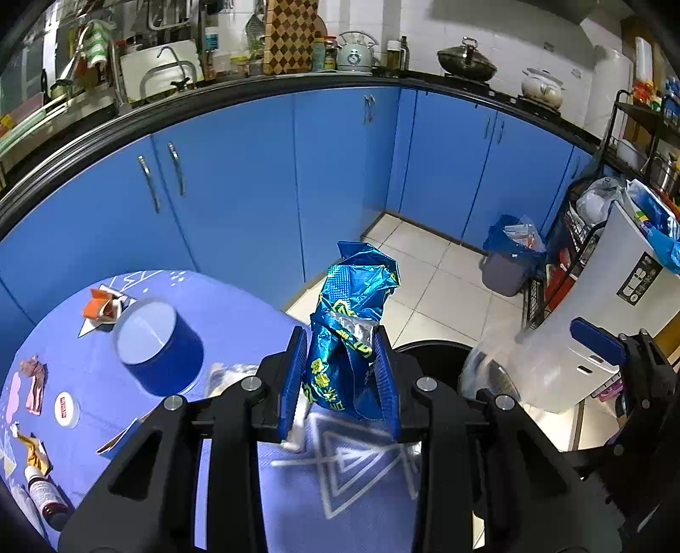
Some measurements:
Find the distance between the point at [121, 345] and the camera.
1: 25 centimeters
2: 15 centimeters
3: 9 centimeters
2

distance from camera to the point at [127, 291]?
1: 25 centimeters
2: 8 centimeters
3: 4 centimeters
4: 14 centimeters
1

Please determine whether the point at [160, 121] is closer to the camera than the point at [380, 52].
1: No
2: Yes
2

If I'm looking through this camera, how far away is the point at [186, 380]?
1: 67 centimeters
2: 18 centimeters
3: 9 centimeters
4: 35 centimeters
2

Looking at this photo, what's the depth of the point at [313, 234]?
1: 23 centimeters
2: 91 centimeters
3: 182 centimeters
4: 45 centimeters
2

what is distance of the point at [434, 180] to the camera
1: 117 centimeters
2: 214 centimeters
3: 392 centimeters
1

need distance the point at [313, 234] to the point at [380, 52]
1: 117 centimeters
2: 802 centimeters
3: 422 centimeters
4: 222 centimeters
1

